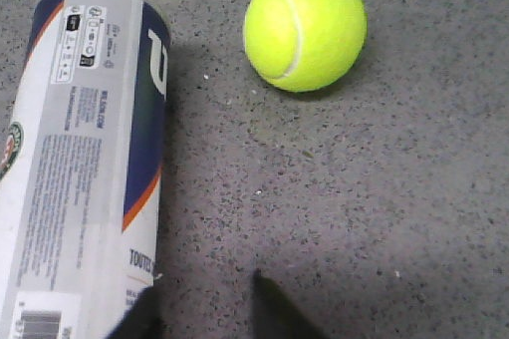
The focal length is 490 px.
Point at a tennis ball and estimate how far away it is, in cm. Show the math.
Pixel: (305, 19)
Edges: (243, 28), (366, 28)
Apparent size = 366 - 243 = 123 px
True size ~ 6.6 cm
Depth = focal length * true size / apparent size = 490 * 6.6 / 123 = 26.3 cm
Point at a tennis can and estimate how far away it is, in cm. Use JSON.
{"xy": [68, 253], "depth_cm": 18.1}
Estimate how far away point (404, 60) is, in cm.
30.6
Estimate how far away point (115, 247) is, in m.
0.187
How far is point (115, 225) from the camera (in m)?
0.191
